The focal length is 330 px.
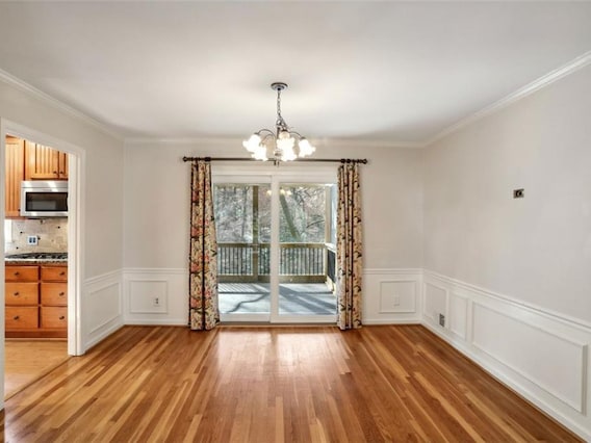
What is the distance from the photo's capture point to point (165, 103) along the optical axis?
3.23 metres

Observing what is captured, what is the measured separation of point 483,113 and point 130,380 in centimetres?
442

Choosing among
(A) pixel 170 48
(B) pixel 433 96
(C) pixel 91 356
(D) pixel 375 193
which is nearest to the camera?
(A) pixel 170 48

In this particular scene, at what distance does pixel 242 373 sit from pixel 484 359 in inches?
98.3

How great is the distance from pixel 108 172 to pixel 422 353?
4.52m

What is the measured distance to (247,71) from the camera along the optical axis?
8.29ft

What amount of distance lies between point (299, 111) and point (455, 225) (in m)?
2.34

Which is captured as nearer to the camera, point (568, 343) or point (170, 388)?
point (568, 343)

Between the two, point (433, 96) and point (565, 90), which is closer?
point (565, 90)

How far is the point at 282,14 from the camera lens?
1.83 meters

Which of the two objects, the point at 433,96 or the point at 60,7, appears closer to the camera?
the point at 60,7

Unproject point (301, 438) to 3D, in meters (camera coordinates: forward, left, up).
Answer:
(2.29, -0.04, -1.52)

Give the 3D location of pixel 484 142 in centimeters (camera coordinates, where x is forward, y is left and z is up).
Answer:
(347, -198, 83)

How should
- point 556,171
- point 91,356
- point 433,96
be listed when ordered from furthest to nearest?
point 91,356 → point 433,96 → point 556,171

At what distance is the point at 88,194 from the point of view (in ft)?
12.6

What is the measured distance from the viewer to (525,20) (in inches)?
75.4

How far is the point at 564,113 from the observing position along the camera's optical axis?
99.6 inches

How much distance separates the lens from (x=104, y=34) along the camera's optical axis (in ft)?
6.66

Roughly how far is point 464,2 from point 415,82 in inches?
39.2

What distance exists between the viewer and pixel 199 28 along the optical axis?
6.44ft

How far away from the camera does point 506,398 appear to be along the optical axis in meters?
2.85

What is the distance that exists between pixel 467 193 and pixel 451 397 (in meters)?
2.16

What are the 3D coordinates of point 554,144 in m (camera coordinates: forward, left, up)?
(2.61, -2.04, 0.61)
